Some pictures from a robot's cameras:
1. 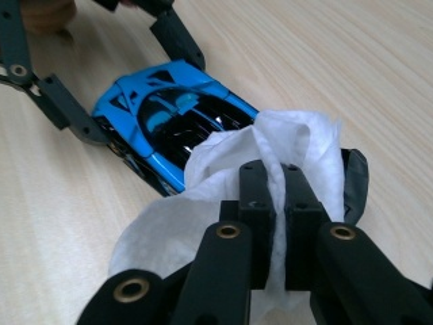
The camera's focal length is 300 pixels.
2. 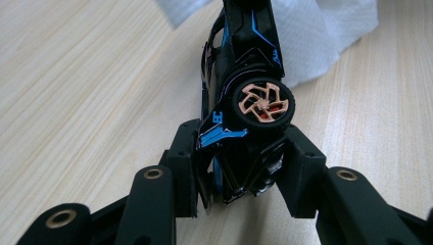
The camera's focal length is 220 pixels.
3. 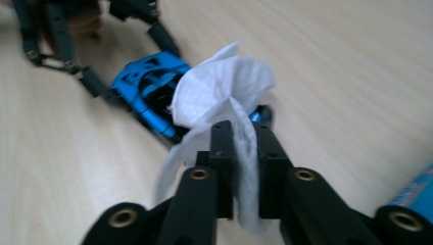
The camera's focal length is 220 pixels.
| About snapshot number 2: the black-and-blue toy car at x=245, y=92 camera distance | 7.7 cm. |
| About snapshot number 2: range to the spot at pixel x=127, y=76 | 17.9 cm. |
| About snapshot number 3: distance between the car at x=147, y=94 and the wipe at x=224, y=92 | 7.3 cm. |
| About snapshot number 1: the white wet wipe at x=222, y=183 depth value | 10.7 cm. |
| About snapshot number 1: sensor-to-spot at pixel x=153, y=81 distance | 17.1 cm. |
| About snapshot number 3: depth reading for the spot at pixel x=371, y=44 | 24.8 cm. |
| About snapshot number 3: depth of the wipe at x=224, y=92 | 14.0 cm. |
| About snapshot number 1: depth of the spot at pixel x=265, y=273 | 7.5 cm. |
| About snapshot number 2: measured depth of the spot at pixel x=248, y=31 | 8.4 cm. |
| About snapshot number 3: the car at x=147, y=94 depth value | 18.0 cm. |
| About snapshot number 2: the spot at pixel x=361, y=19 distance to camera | 18.1 cm. |
